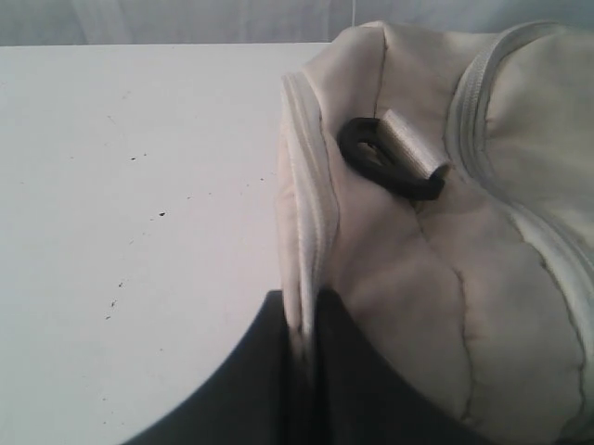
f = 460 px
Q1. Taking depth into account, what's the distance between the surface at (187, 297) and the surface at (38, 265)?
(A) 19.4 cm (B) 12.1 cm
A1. B

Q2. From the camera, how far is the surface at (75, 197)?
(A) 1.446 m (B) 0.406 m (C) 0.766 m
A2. B

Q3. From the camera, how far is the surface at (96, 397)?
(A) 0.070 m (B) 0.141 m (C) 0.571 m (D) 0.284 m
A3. D

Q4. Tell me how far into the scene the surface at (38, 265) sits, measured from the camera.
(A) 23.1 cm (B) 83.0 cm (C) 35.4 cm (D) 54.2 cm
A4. C

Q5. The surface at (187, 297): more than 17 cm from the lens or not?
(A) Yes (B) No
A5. A

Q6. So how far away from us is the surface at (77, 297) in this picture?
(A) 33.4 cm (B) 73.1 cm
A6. A

